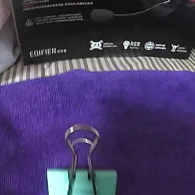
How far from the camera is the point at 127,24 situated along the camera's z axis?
0.674ft

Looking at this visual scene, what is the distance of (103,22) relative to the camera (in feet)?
0.653

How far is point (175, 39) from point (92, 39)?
10.1 cm

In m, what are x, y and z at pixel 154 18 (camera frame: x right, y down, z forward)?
(0.061, -0.090, 0.204)

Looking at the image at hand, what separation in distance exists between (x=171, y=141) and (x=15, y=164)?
0.389ft

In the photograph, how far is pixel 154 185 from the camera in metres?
0.125

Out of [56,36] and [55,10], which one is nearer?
[55,10]

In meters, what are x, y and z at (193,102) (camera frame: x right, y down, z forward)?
(0.087, 0.000, 0.170)

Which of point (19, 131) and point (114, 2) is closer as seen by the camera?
point (19, 131)

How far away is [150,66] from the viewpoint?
23.2 cm

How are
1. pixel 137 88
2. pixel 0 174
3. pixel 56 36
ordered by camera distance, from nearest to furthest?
pixel 0 174 < pixel 137 88 < pixel 56 36

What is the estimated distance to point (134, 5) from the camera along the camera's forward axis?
19.0cm

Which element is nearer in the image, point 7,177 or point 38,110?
point 7,177

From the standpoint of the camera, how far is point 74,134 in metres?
0.148

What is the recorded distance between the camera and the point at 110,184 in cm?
10.9

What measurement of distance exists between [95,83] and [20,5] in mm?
105

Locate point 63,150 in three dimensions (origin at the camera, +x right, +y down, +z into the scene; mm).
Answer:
(-24, 37, 139)

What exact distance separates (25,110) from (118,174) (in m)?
0.081

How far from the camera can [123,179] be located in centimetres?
12.7

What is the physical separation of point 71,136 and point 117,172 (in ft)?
0.143

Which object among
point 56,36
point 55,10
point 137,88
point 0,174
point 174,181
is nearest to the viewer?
point 0,174

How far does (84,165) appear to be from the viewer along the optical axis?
0.132m

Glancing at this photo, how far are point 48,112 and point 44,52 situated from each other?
0.093m
